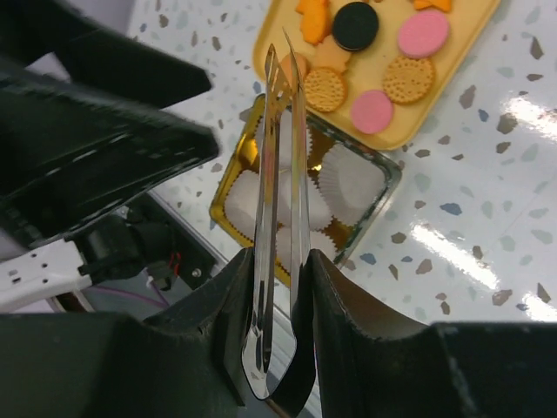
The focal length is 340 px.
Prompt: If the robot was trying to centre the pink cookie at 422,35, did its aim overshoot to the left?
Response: yes

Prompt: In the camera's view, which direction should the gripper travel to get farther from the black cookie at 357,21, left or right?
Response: left

